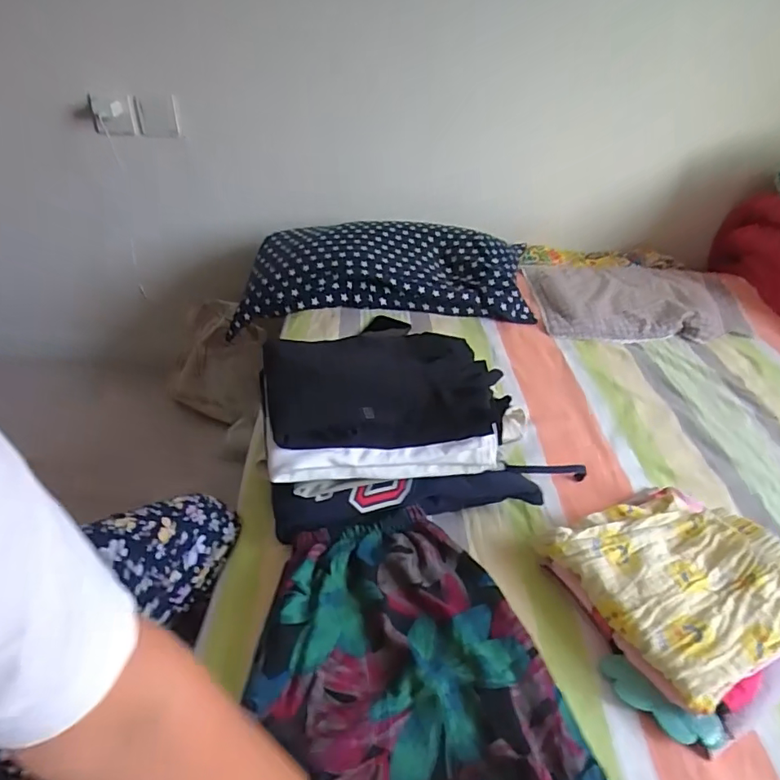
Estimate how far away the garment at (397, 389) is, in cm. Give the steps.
Edges: (263, 400), (504, 400)
True size ≈ 32.1 cm
Size in pixels = 504 - 263 = 241 px
Focal length ≈ 520 px
Distance = focal length × true size / size in pixels = 520 × 32.1 / 241 = 69.3 cm
